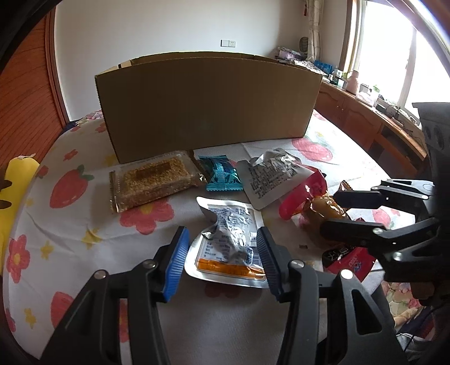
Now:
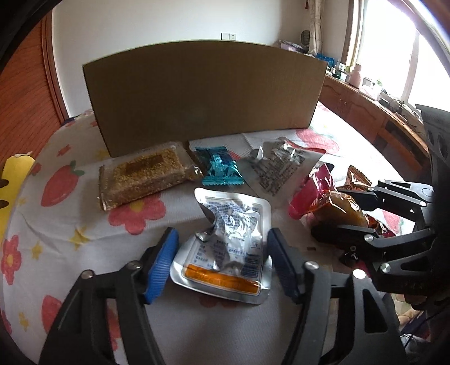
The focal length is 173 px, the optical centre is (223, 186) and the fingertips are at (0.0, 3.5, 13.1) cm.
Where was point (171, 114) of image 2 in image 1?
[177, 125]
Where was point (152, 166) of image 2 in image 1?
[161, 173]
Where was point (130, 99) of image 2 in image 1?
[140, 110]
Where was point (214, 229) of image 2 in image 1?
[217, 227]
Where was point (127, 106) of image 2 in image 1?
[137, 117]
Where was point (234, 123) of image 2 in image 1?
[234, 133]
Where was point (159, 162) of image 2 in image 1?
[167, 170]
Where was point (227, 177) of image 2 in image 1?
[228, 184]
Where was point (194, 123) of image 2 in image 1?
[198, 134]
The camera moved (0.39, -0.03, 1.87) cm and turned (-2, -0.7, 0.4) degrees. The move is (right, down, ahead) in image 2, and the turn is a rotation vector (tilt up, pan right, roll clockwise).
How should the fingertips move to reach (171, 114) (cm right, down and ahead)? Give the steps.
Match in image 1: (177, 125)
Lens distortion: small
Without the rotation = (177, 125) rotated by (2, 0.7, -0.4) degrees = (178, 119)
Shift in x = 178 - 171 = 7 px, too small to triangulate
Depth: about 17.0 cm
Right of the camera: about -5.7 cm
Down from the camera: about -7.8 cm
Offset = (right, down, depth) - fingertips = (-5.7, -7.8, 17.0) - (0.0, 3.5, 13.1) = (-5.7, -11.3, 3.9) cm
Would the fingertips close on that exact spot? no
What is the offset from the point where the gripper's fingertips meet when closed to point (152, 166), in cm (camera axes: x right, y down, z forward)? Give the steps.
Match in image 1: (161, 173)
Lens distortion: too large to triangulate
Depth: about 14.6 cm
Right of the camera: about -6.4 cm
Down from the camera: about -1.8 cm
Offset = (right, down, depth) - fingertips = (-6.4, -1.8, 14.6) - (0.0, 3.5, 13.1) = (-6.4, -5.3, 1.5) cm
Would the fingertips close on that exact spot? no
